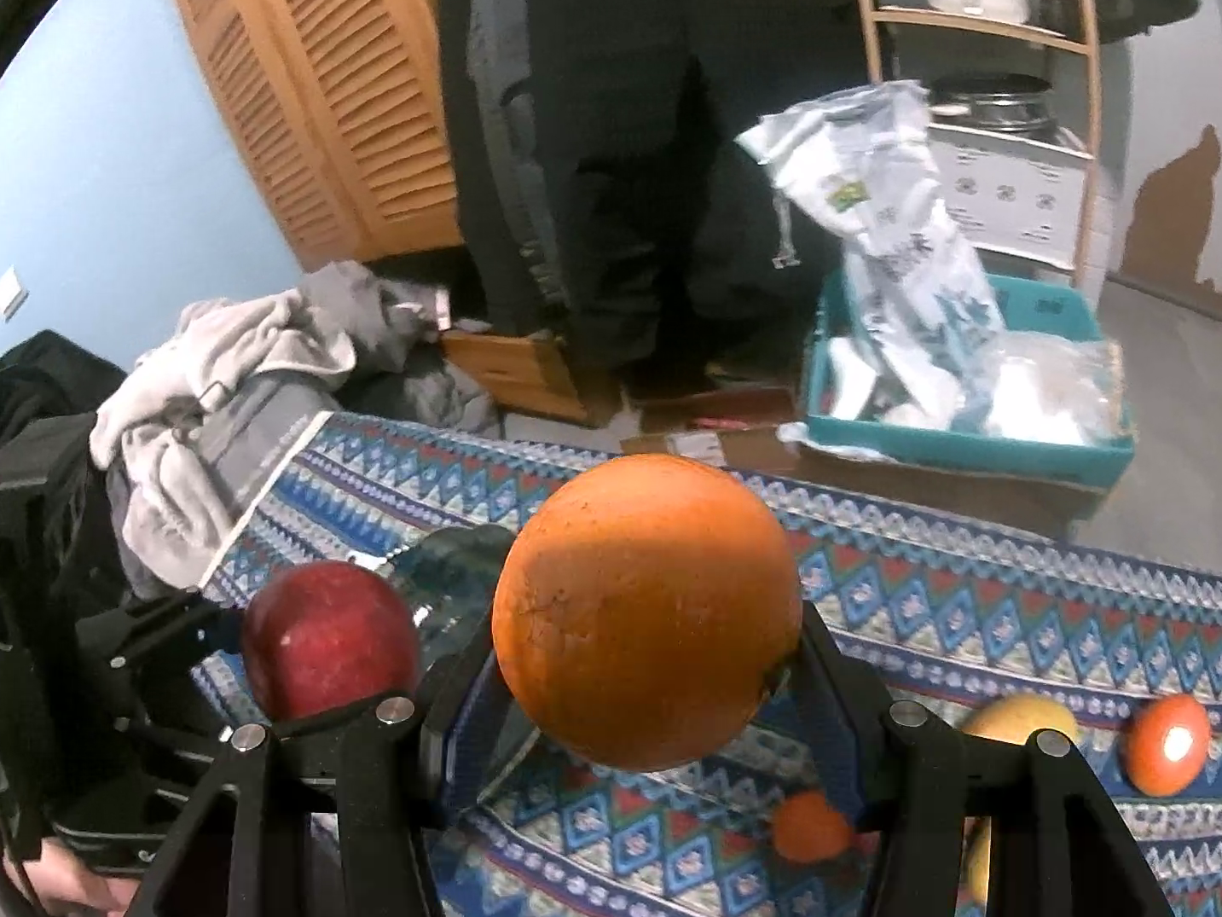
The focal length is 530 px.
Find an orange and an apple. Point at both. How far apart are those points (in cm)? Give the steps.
Orange: at (648, 605), depth ≈ 7.8 cm
Apple: at (331, 635), depth ≈ 13.5 cm
Gap across the image ≈ 10.3 cm
Depth gap = 13.5 - 7.8 = 5.7 cm
Distance = √(gap across the image² + depth gap²) = √(10.3² + 5.7²) = 11.8 cm
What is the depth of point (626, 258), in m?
0.543
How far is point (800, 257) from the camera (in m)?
0.476
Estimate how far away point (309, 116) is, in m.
0.621
